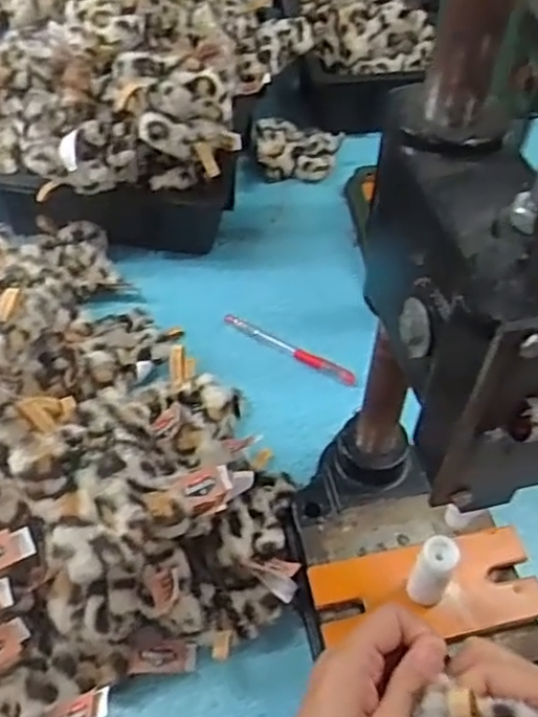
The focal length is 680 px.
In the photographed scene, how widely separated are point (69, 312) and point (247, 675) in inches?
13.74

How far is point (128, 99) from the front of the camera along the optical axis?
670 millimetres

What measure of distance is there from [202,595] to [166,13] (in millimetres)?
635

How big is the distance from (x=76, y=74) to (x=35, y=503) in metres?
0.43

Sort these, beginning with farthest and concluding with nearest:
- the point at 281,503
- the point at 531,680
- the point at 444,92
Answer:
the point at 281,503, the point at 531,680, the point at 444,92

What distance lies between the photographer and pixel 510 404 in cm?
27.3

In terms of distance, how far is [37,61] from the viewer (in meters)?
0.66

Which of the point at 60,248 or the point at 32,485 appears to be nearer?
the point at 32,485

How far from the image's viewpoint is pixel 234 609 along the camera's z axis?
0.49 m

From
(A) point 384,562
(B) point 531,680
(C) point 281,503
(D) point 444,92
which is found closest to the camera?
(D) point 444,92

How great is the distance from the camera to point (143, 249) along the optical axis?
0.77 metres

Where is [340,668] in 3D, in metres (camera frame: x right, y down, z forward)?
(0.037, 0.156, 0.346)

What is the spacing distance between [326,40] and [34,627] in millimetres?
872

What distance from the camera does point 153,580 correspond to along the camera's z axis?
1.496 ft

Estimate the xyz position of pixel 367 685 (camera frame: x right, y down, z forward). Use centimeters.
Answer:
(5.1, 16.7, 34.9)

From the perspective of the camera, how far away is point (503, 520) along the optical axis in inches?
22.30

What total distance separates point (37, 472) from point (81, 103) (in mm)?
390

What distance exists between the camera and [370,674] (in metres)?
0.35

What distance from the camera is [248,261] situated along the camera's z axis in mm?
781

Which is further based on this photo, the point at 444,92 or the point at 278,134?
the point at 278,134

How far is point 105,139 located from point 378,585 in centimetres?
47.8

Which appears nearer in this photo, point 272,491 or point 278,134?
point 272,491

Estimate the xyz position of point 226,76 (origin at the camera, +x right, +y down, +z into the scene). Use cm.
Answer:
(-5.0, -33.6, 80.9)
